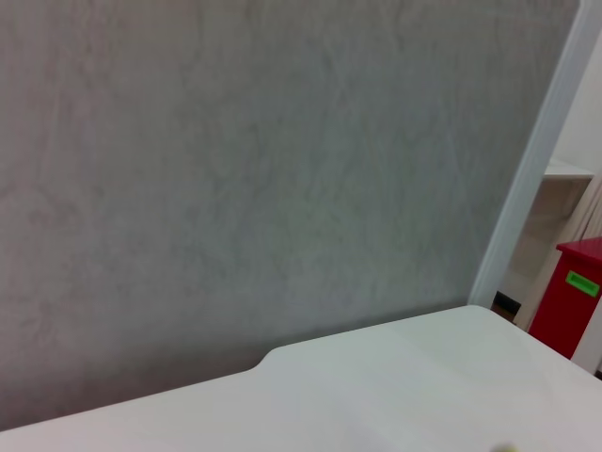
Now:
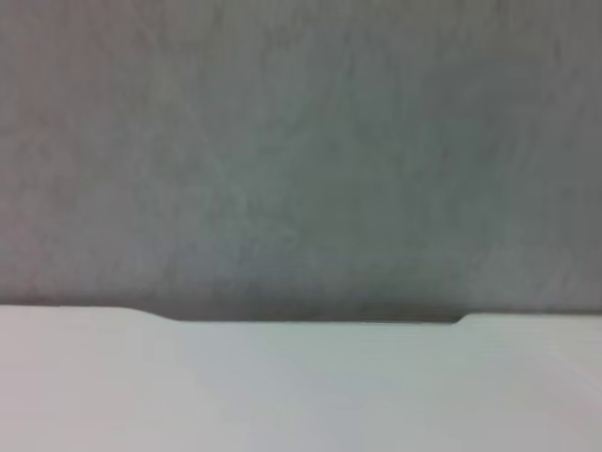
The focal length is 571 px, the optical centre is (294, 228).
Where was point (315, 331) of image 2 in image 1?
[77, 425]
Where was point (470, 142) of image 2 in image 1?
[246, 176]
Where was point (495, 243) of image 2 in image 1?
[295, 270]
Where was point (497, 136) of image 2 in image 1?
[276, 164]
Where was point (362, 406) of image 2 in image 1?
out of view
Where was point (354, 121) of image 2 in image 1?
[87, 177]
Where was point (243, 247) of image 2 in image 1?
out of view
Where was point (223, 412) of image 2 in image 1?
out of view
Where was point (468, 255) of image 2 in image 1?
[268, 287]
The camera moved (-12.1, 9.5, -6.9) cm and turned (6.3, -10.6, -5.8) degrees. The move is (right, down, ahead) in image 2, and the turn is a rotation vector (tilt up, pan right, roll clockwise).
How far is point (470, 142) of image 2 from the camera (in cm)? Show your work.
Same point in image 1: (246, 176)
Lens distortion: small
Corrected for the turn = (246, 176) rotated by (-6.3, 10.6, 5.8) degrees = (354, 240)
Disparity in x = 354 − 470 = -116 px
Pixels from centre = 354 − 294 = 60 px
Depth = (focal length × move right − pixels from centre × move ahead) ÷ disparity = (571 × (-12.1) − 60 × (-6.9)) ÷ (-116) = (-6909.1 − (-414)) ÷ (-116) = -6495.1 ÷ (-116) = 56.0 cm
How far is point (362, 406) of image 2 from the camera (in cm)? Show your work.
Same point in image 1: out of view, so can't triangulate
Depth ≈ 43.7 cm
